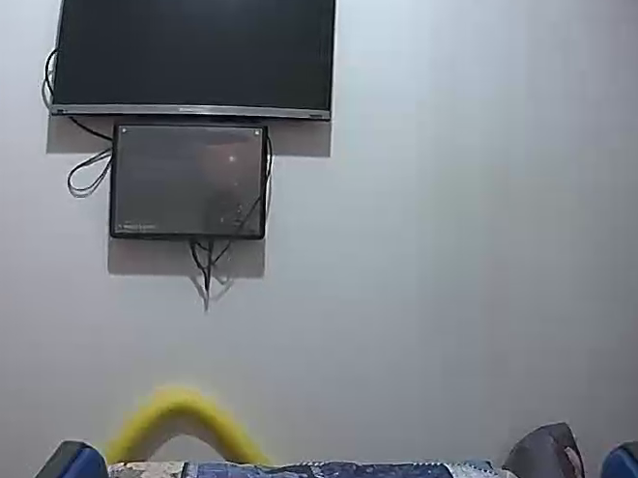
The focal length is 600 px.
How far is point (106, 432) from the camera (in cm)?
146.6
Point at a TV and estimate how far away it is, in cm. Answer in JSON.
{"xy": [159, 35], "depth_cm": 135.1}
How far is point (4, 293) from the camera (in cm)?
136.4
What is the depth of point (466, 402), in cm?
174.3
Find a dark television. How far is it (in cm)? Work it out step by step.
Position in the image: (186, 179)
Edges: (187, 239), (189, 123)
Size in the image = √((189 − 187)² + (239 − 123)²) = 116 px
True size ≈ 28.7 cm
Depth = focal length × true size / size in the image = 600 × 28.7 / 116 = 148.4 cm
